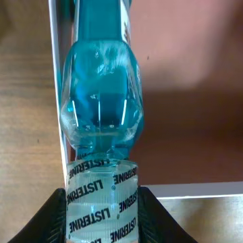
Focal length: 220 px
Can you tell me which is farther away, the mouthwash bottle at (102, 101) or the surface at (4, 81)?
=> The surface at (4, 81)
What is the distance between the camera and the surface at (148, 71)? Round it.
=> 0.21 metres
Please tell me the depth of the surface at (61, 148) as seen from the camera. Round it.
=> 0.23 metres
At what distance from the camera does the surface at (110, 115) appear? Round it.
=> 0.08 metres
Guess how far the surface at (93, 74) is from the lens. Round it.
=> 0.08 metres
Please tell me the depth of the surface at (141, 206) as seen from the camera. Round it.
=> 0.08 metres
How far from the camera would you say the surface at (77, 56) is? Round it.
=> 0.08 metres
